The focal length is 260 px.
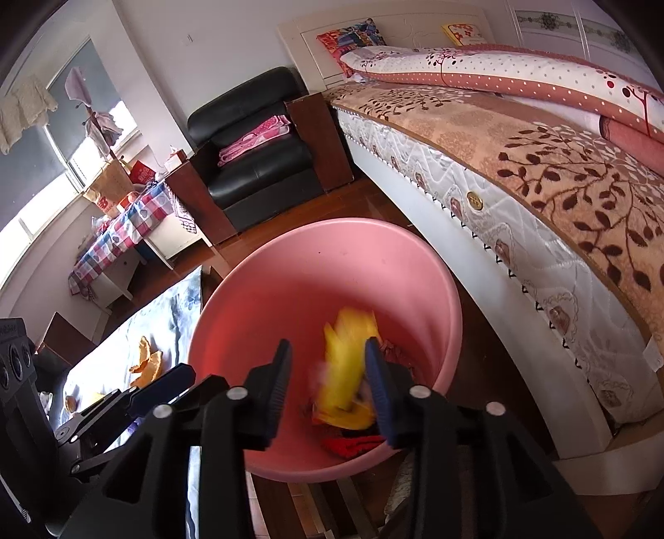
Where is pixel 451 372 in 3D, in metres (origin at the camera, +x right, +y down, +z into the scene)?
(0.064, 0.047, 0.118)

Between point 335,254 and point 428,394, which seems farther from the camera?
point 335,254

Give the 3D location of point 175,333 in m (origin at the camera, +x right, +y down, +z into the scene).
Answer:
(-0.188, 0.062, 0.265)

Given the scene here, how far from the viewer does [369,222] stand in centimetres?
22.3

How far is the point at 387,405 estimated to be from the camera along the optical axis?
7.4cm

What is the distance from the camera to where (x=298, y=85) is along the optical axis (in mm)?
1337

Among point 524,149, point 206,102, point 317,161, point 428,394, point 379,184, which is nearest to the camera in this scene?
point 428,394

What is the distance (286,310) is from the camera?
0.29 metres

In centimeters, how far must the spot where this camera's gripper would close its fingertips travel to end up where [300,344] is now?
19.5

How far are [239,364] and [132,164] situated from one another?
2203 millimetres

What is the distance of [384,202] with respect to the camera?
112.9cm

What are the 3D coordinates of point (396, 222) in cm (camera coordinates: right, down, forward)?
(27.4, -24.5, 101.5)

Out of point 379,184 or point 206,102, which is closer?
point 379,184

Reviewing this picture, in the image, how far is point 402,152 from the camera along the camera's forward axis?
60.4 cm

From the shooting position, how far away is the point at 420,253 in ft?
0.61

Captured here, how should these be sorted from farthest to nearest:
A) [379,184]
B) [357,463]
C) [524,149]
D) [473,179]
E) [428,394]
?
[379,184] → [473,179] → [524,149] → [357,463] → [428,394]

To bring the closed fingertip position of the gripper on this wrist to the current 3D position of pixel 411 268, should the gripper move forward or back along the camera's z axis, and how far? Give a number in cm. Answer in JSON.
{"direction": "forward", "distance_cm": 8.1}

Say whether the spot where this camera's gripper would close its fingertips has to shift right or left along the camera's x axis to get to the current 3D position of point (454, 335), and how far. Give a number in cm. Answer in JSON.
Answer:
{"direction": "right", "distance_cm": 6.8}

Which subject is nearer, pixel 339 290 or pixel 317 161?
pixel 339 290

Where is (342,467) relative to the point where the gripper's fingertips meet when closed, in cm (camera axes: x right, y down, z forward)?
(0.5, 5.8, -2.4)

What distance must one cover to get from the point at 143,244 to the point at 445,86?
230.5cm

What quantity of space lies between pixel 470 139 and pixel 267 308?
0.41 m

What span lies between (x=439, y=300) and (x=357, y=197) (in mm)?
1147

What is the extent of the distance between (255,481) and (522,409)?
567 millimetres

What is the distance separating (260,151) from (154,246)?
0.92 metres

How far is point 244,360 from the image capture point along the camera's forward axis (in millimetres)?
249

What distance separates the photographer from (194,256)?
1483 mm
